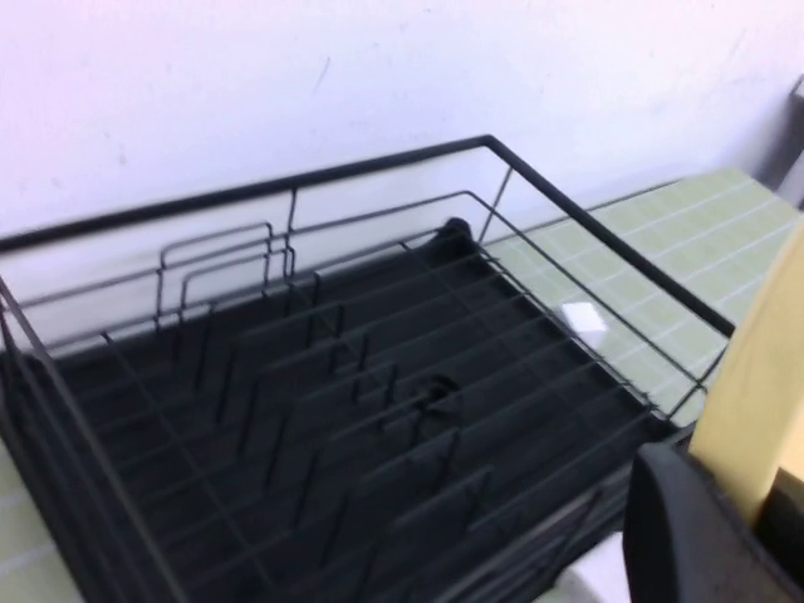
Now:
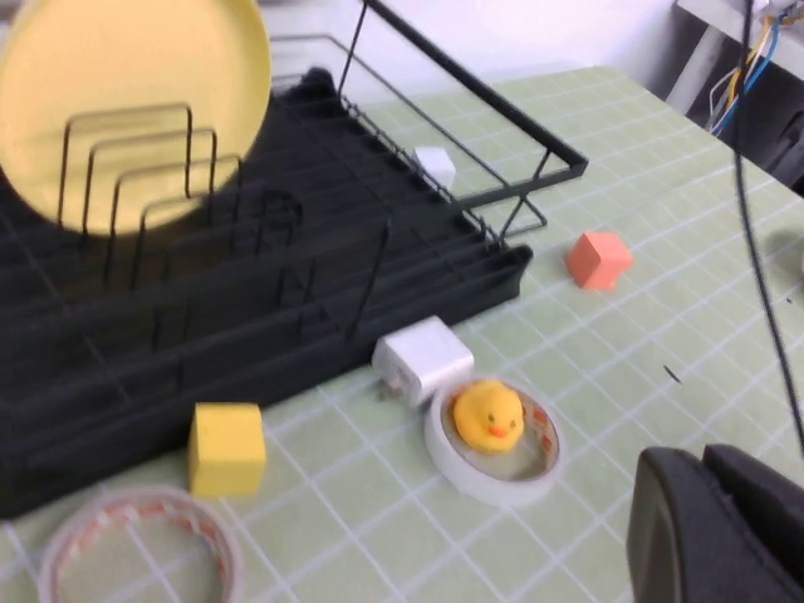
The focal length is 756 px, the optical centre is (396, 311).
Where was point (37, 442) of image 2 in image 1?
out of view
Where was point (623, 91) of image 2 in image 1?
[752, 196]
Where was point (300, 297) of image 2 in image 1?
[475, 512]
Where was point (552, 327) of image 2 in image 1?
hidden
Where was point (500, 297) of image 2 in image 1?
hidden
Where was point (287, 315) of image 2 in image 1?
[468, 545]
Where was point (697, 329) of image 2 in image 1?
out of view
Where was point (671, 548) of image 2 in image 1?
on the gripper
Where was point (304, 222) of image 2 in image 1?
[465, 414]
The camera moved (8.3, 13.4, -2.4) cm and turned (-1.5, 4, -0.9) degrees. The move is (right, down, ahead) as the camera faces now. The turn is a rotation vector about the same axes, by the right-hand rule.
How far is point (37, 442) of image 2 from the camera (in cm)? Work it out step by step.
Same point in image 1: out of view, so can't triangulate
Estimated depth ≈ 39.7 cm
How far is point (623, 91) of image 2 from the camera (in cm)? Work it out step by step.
Same point in image 1: (752, 196)
Lens distortion: small
Without the rotation = (752, 196) rotated by (1.5, -4, 0.9) degrees = (693, 184)
Parallax in y = 184 - 91 = 93 px
Pixels from centre = 184 - 311 = -127 px
Depth = (focal length * move down - pixels from centre * move ahead) / parallax = (756 * 13.4 - (-127) * (-2.4)) / 93 = (10130.4 - 304.8) / 93 = 9825.6 / 93 = 105.7 cm
